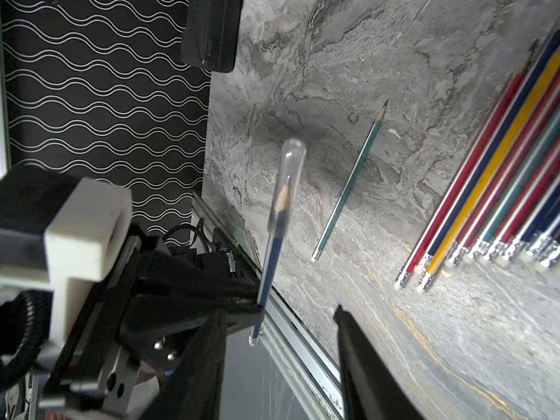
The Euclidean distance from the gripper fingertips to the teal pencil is 19 centimeters.
